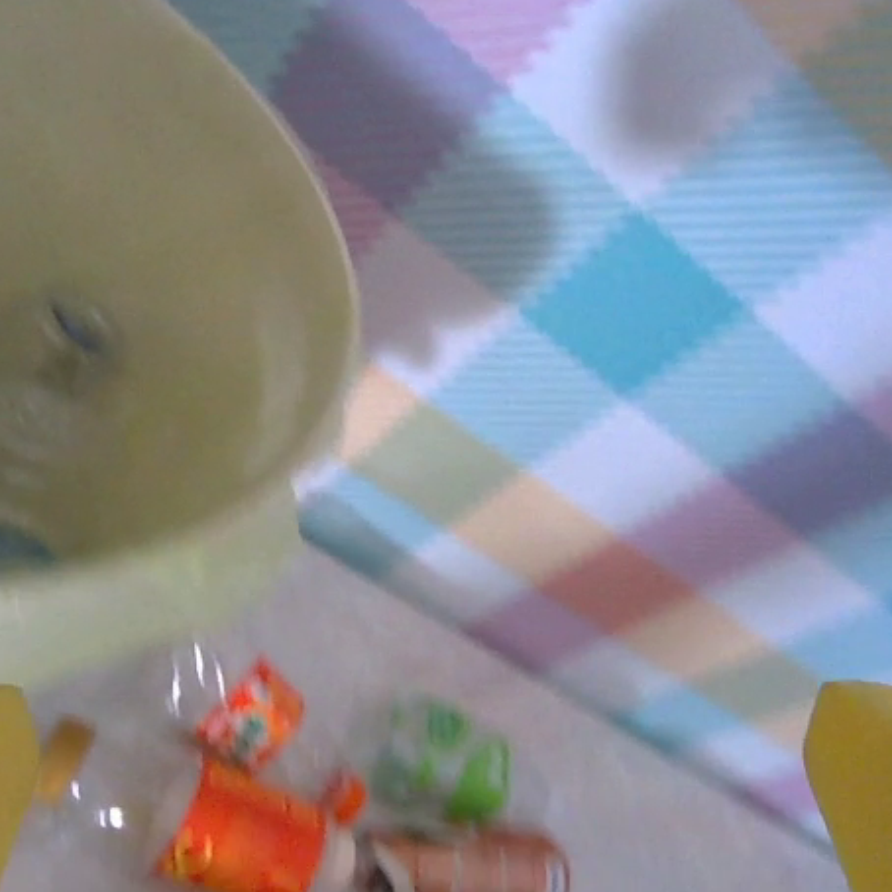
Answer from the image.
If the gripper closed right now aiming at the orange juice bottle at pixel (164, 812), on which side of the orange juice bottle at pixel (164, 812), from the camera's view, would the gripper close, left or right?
right
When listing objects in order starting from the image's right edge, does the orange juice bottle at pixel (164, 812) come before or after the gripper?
after
